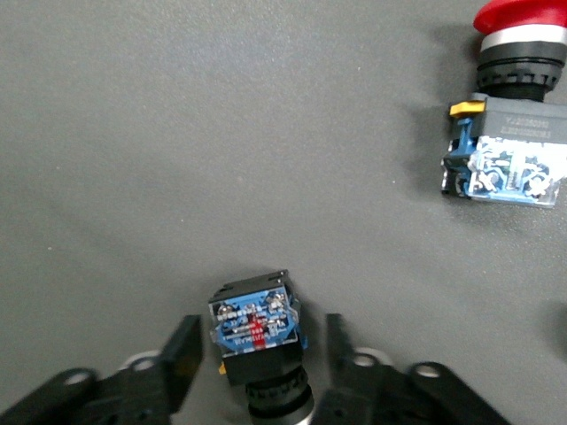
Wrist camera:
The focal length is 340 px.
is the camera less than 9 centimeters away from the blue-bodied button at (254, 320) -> No.
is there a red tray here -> No.
